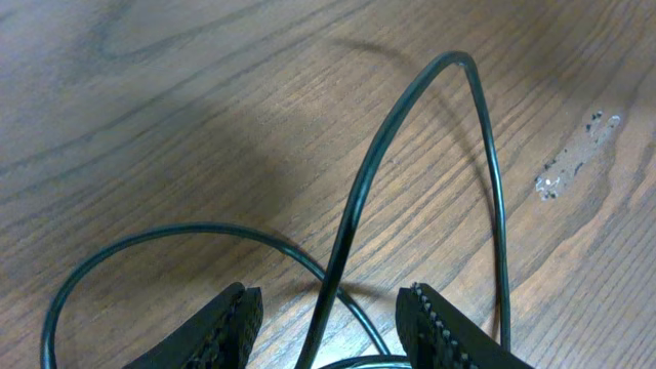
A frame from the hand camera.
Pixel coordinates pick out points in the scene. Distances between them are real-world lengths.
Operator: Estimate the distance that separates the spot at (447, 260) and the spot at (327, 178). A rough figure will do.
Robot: 3 inches
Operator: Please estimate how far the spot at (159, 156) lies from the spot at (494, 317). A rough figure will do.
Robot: 7 inches
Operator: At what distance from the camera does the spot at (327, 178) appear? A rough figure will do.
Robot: 7 inches
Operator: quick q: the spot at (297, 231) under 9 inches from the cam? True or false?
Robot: True
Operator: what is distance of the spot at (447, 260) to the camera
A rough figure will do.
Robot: 7 inches
